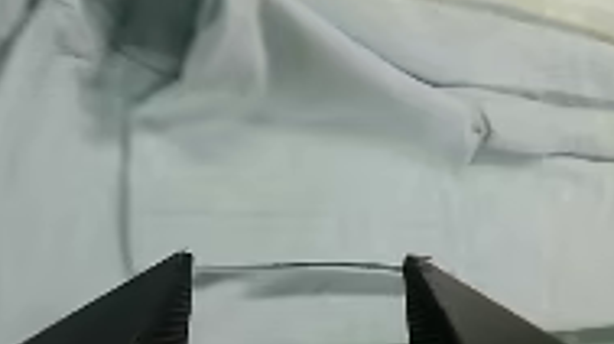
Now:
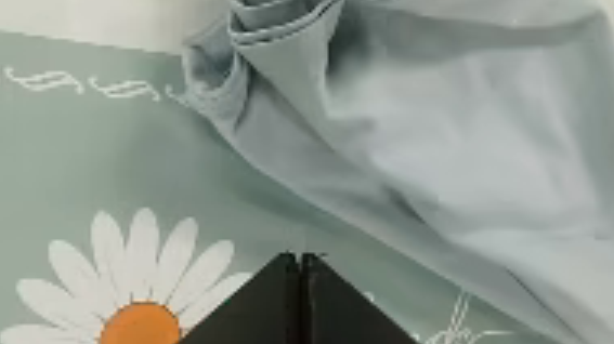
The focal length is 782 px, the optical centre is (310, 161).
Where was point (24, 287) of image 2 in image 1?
out of view
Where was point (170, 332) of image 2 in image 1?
out of view
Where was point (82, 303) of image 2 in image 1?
out of view
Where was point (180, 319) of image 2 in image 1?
out of view
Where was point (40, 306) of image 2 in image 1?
out of view
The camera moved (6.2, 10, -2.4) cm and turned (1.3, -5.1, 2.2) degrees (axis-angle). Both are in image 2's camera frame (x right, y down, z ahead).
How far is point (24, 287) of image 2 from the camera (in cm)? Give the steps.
In image 1: out of view, so can't triangulate
Depth ≈ 32.4 cm
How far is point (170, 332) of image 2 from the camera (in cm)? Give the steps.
In image 1: out of view, so can't triangulate
Depth ≈ 35.3 cm
